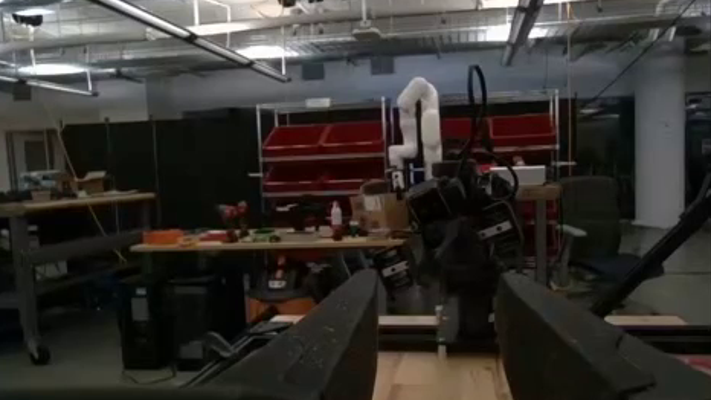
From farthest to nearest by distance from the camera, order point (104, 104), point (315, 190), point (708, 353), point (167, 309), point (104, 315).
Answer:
point (104, 104), point (104, 315), point (315, 190), point (167, 309), point (708, 353)

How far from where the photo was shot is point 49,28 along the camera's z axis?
477.8 cm

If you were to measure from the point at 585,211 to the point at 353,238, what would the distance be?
5.351 ft

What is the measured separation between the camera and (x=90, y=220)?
3750mm

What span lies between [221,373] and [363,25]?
422.8cm

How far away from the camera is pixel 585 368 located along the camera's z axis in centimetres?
6.5

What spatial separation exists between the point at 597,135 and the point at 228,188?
11.052 ft

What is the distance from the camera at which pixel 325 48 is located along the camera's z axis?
491.2 centimetres

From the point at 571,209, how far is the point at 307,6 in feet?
9.299

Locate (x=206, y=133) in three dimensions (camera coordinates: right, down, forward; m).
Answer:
(-1.138, -0.511, 3.945)

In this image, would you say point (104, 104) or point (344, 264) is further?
point (104, 104)

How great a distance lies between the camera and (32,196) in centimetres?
335.4

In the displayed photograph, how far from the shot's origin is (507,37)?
180.82 inches

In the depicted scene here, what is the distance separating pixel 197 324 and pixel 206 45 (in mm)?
2759

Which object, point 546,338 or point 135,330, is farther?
point 135,330

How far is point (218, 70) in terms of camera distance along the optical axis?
17.026ft

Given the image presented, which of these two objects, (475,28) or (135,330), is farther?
(475,28)

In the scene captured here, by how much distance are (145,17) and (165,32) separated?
0.814 ft

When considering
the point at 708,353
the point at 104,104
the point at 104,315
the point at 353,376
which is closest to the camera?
the point at 353,376

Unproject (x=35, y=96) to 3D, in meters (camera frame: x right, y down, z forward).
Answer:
(-3.159, -1.021, 5.198)

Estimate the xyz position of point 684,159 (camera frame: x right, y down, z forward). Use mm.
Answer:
(3103, -385, 4384)

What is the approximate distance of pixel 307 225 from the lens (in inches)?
131.16

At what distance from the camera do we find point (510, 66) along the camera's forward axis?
4737 mm
